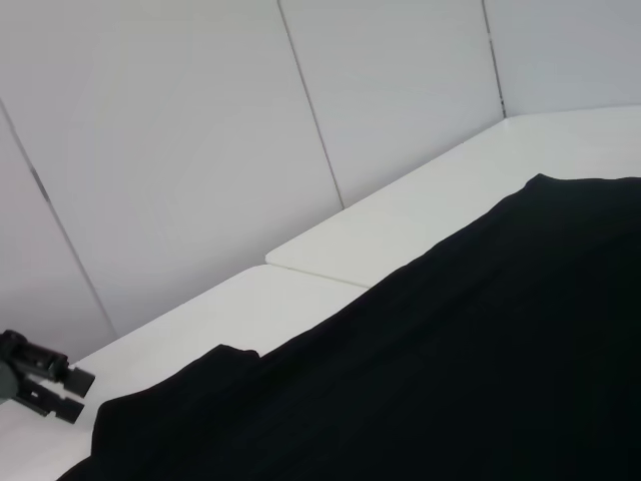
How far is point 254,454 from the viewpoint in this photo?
17.20 inches

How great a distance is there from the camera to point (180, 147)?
819mm

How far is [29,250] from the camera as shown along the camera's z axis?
0.74 meters

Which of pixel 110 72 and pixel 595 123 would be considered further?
pixel 595 123

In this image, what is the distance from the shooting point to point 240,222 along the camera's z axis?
880 mm

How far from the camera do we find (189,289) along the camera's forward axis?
84.9 cm

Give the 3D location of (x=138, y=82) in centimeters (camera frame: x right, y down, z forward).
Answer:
(-23.9, -20.4, 77.9)

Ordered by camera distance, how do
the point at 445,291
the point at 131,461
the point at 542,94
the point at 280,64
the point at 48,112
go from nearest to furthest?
the point at 131,461
the point at 445,291
the point at 48,112
the point at 280,64
the point at 542,94

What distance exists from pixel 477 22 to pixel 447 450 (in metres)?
0.86

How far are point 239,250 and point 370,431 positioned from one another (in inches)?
19.76

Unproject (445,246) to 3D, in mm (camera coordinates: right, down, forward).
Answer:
(135, 4, 687)

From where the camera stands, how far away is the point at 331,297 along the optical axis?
2.158 ft

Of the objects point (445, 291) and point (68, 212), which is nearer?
point (445, 291)

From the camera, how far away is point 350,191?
0.98 metres

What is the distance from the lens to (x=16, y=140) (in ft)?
2.35

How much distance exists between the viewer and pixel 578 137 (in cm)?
90.0

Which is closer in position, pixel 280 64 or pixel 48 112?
pixel 48 112

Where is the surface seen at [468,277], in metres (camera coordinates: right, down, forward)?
(0.140, 0.034, 0.599)

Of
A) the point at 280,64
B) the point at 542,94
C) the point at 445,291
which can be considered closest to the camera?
the point at 445,291

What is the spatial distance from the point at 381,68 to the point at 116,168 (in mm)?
447

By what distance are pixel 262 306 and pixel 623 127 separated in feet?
1.91

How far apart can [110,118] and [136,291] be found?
22.5cm

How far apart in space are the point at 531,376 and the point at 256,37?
0.62 m
